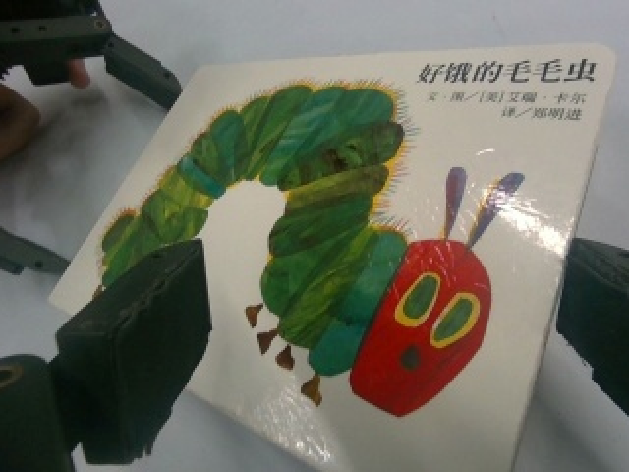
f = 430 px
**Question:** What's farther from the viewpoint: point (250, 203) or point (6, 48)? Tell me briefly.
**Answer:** Point (6, 48).

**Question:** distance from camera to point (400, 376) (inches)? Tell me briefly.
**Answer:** Somewhere near 3.5 inches.

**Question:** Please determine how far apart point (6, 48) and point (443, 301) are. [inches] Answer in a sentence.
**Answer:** I'd say 8.4 inches.

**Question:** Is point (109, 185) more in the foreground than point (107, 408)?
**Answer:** no

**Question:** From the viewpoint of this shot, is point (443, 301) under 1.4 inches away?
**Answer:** no

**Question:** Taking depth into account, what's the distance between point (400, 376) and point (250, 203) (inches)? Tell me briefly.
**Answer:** 3.1 inches or so.

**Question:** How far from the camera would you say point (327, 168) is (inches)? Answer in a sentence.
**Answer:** The depth is 5.1 inches.

